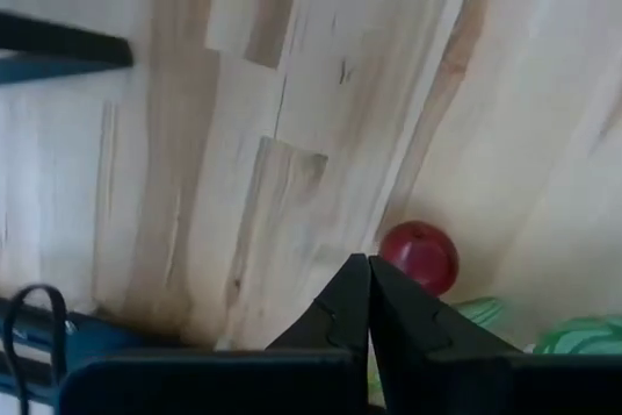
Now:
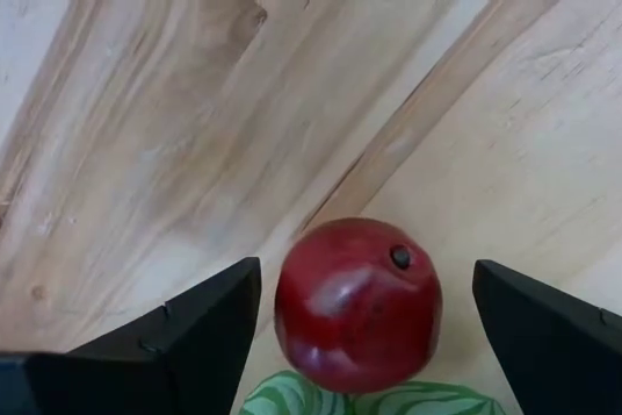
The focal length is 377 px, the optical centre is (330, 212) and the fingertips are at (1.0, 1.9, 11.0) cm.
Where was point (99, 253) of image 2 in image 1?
[283, 284]
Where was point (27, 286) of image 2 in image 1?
[255, 311]
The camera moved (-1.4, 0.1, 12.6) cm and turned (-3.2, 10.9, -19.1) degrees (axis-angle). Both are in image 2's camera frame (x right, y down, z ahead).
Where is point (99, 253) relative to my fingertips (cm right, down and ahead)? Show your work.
Match in image 1: (283, 284)
Lens distortion: small
Corrected for the turn = (283, 284) rotated by (3.2, -10.9, 19.1) degrees = (191, 233)
Parallax in x = 191 - 99 = 92 px
Pixels from centre = 191 - 330 = -139 px
Depth = (focal length × move right - pixels from centre × move ahead) / parallax = (377 × (-1.4) - (-139) × 12.6) / 92 = (-527.8 - (-1751.4)) / 92 = 1223.6 / 92 = 13.3 cm
Right of the camera ≈ -8.3 cm
Down from the camera ≈ 1.5 cm
From the fingertips = (right, down, depth) - fingertips = (-8.3, 1.5, 13.3) - (1.0, 1.9, 11.0) = (-9.3, -0.4, 2.3) cm
Between the fingers? no
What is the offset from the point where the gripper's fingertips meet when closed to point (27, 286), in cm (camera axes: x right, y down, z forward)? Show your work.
Match in image 1: (255, 311)
Lens distortion: small
Corrected for the turn = (255, 311) rotated by (3.2, -10.9, 19.1) degrees = (152, 251)
Parallax in x = 152 - 27 = 125 px
Pixels from centre = 152 - 330 = -178 px
Depth = (focal length × move right - pixels from centre × move ahead) / parallax = (377 × (-1.4) - (-178) × 12.6) / 125 = (-527.8 - (-2242.8)) / 125 = 1715 / 125 = 13.7 cm
Right of the camera ≈ -11.2 cm
Down from the camera ≈ 2.7 cm
From the fingertips = (right, down, depth) - fingertips = (-11.2, 2.7, 13.7) - (1.0, 1.9, 11.0) = (-12.2, 0.8, 2.7) cm
Between the fingers? no
